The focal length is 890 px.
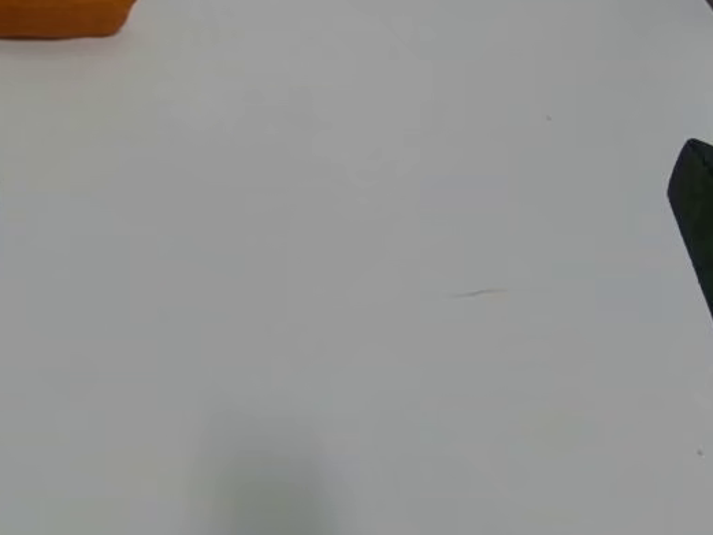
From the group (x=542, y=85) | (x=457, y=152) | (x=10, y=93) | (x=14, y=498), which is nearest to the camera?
(x=14, y=498)

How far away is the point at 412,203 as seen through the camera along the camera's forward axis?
12.82 inches

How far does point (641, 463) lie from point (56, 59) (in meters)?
0.240

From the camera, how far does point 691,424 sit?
11.38 inches

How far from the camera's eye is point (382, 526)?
0.226m

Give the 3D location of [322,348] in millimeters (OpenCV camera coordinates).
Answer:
(-11, 23, 261)

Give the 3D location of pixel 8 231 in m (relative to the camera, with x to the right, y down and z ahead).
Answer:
(-0.103, -0.010, 0.252)

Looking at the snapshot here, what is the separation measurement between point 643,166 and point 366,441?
0.710 feet

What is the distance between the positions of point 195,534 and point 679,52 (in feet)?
1.333

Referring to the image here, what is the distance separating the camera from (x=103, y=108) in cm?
30.8

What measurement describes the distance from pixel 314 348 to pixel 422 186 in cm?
9.9

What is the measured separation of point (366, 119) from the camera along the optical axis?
35.5 cm

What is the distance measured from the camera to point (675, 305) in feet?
1.088

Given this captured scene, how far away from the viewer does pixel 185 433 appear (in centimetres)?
22.5

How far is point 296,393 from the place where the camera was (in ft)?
0.807

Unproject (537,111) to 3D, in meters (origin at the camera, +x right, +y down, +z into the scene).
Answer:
(0.079, -0.070, 0.404)

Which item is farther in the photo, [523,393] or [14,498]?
[523,393]

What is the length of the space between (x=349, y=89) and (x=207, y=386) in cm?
17.3

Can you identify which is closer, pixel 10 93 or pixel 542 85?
pixel 10 93

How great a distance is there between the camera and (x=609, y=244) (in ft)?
1.135

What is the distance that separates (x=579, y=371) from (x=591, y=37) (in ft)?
0.825

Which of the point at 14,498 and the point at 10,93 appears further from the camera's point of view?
the point at 10,93

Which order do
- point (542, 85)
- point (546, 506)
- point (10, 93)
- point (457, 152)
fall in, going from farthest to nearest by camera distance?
point (542, 85) → point (457, 152) → point (10, 93) → point (546, 506)
